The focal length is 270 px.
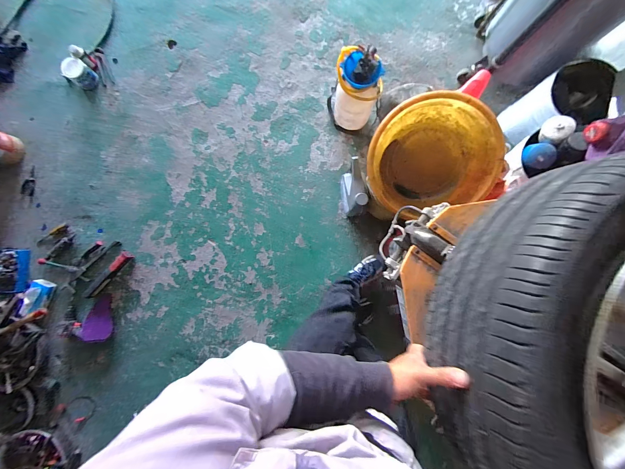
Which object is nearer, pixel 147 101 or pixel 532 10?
pixel 532 10

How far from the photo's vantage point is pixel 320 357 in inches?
15.81

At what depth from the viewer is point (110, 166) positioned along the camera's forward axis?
1.38m

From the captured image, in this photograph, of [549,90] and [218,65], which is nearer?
[549,90]

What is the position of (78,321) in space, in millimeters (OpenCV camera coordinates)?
(-1245, 464, 1414)

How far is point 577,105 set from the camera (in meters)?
1.05

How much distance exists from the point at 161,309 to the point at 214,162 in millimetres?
809

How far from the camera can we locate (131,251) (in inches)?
54.77

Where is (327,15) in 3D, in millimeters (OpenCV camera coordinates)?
(80, -1149, 1396)

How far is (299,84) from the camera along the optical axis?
1379 mm

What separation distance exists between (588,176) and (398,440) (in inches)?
17.65

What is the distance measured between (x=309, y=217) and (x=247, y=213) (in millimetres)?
315

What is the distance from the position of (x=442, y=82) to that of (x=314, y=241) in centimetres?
101.7

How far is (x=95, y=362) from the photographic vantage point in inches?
56.44

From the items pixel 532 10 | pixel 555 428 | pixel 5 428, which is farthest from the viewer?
pixel 5 428

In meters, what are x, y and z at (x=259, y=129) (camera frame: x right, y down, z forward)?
(-0.275, -0.547, 1.382)

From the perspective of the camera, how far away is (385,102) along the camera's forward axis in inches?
42.83

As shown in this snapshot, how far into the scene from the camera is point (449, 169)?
0.97 metres

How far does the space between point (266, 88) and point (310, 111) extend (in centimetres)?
25.9

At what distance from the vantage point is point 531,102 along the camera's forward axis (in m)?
1.11

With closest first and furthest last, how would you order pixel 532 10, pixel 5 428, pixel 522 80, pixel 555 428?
pixel 555 428, pixel 532 10, pixel 522 80, pixel 5 428

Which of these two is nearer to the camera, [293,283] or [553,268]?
[553,268]

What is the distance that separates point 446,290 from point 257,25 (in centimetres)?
161.8
